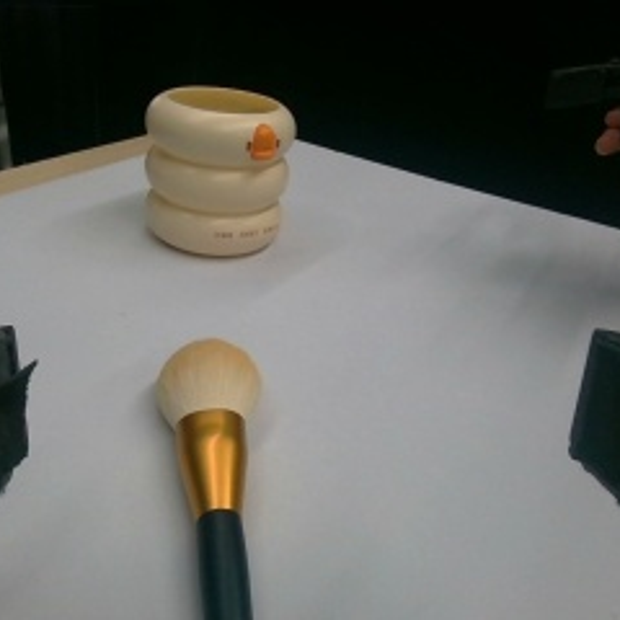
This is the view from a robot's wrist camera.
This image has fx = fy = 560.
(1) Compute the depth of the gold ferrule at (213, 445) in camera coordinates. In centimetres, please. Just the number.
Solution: 21.8
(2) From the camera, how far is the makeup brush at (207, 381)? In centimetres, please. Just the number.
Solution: 24.1
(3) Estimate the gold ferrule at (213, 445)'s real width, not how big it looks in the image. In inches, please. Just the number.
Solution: 1.0
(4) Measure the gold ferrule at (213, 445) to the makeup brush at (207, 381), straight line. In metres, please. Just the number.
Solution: 0.032
